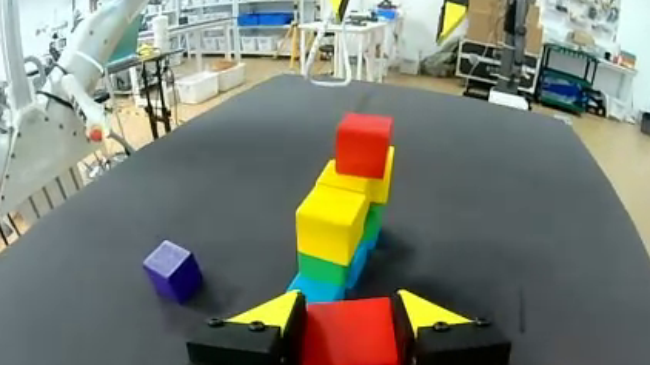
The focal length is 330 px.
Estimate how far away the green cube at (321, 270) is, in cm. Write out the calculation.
Physical size ≈ 2.9 cm
Opposite edges: (299, 264), (345, 277)
Apparent size = √((345 − 299)² + (277 − 264)²) = 48 px
Distance = focal length × physical size ÷ apparent size = 330 × 2.9 ÷ 48 = 19.9 cm
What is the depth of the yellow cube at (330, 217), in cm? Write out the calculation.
Physical size ≈ 4.1 cm
Opposite edges: (318, 258), (340, 187)
Apparent size = √((340 − 318)² + (258 − 187)²) = 74 px
Distance = focal length × physical size ÷ apparent size = 330 × 4.1 ÷ 74 = 18.3 cm
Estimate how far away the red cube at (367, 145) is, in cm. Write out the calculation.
Physical size ≈ 3.0 cm
Opposite edges: (335, 141), (387, 148)
Apparent size = √((387 − 335)² + (148 − 141)²) = 52 px
Distance = focal length × physical size ÷ apparent size = 330 × 3.0 ÷ 52 = 19.0 cm
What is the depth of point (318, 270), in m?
0.19
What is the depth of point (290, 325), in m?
0.08
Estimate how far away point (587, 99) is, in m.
3.38
